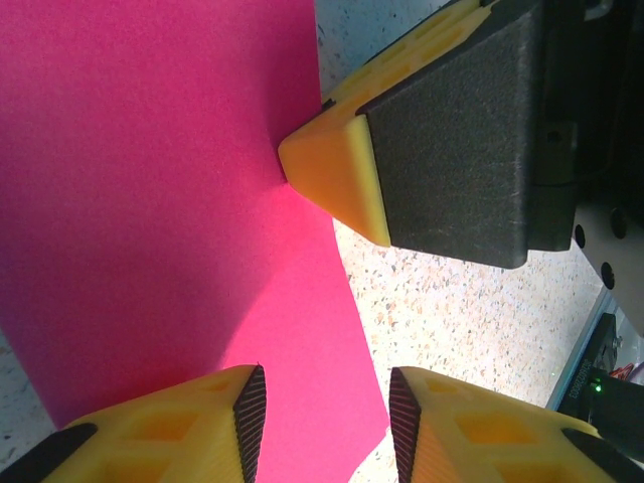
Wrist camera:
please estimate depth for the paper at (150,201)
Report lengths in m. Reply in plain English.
Relative to the camera, the paper at (150,201) sits at a depth of 0.095 meters.

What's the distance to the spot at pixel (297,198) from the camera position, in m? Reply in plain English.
The camera sees the spot at pixel (297,198) at a depth of 0.125 meters.

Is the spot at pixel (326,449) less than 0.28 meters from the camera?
Yes.

